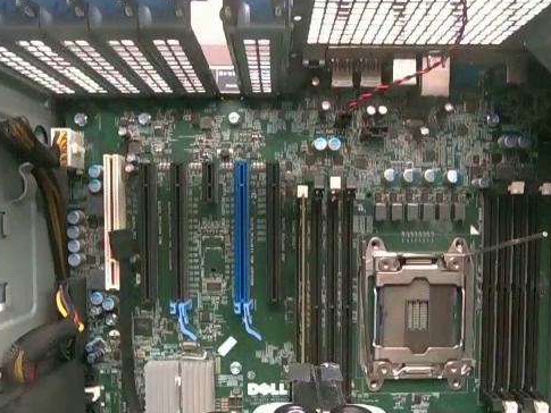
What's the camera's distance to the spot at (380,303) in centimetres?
29.7 centimetres
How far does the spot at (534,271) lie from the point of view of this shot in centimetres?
29.8 centimetres
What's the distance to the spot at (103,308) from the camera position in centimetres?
29.4 centimetres
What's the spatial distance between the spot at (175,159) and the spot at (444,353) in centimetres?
22.4 centimetres
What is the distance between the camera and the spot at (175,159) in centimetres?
30.4 centimetres
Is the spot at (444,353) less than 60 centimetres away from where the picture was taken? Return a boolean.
true
